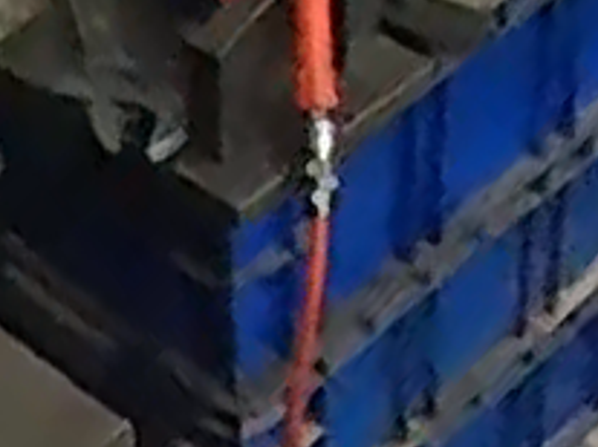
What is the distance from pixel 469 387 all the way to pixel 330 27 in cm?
47.3

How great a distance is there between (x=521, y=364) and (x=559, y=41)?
297mm

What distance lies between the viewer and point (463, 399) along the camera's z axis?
135.7cm

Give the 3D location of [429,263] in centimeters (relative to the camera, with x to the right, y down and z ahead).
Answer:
(8.8, 2.7, 124.8)

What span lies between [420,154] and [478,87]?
0.056 m

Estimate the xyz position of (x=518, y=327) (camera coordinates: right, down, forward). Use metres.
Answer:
(0.167, 0.079, 1.413)

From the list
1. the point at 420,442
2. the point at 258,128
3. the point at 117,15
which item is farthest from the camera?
the point at 420,442

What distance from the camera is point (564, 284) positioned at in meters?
1.419

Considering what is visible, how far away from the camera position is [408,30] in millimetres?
1082

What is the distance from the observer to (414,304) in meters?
1.258

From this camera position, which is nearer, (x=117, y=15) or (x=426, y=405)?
(x=117, y=15)

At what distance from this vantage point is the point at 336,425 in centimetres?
124.2

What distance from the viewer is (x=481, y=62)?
1.114 metres

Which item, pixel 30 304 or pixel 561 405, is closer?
pixel 30 304

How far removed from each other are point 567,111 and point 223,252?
375 mm

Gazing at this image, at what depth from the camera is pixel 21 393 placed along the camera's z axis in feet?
2.089

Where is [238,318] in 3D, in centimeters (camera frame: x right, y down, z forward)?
(-3.5, 5.5, 106.0)

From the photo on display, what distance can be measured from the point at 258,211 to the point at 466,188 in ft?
0.937

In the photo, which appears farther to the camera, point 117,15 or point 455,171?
point 455,171

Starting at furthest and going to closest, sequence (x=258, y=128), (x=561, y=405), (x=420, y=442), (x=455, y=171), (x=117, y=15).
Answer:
(x=561, y=405) → (x=420, y=442) → (x=455, y=171) → (x=117, y=15) → (x=258, y=128)

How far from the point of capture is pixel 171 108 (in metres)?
1.014

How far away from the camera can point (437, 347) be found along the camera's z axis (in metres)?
1.300

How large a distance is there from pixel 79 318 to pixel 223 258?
16.8 cm
